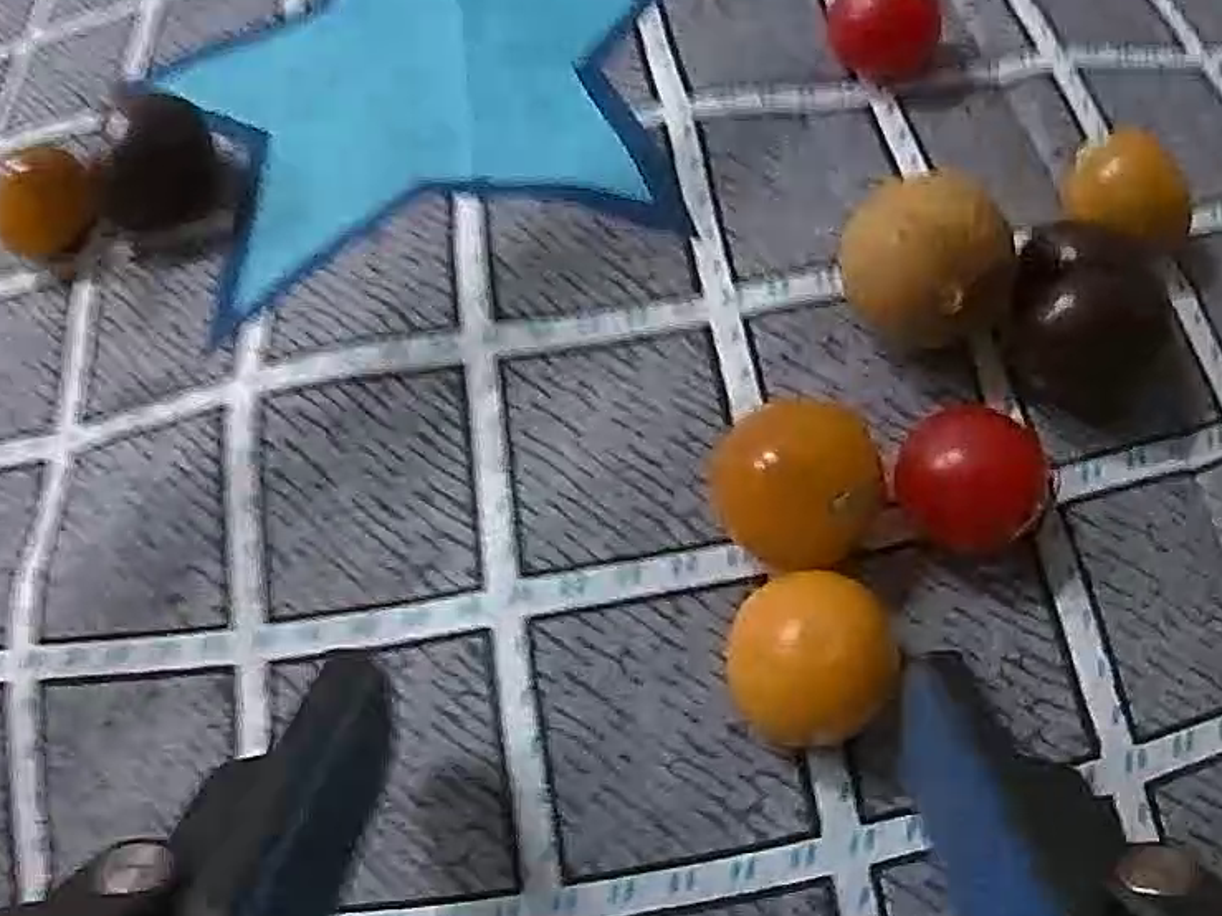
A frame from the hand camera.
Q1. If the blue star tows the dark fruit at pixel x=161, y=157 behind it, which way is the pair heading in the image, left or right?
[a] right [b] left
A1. [a]

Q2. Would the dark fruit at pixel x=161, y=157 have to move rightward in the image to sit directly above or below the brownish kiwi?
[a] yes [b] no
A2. [a]

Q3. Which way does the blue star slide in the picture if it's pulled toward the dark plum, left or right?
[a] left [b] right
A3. [b]

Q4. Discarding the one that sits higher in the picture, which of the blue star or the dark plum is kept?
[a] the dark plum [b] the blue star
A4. [a]

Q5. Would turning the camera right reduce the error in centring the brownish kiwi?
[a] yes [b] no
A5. [a]

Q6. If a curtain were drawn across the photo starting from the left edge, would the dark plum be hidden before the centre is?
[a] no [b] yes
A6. [a]

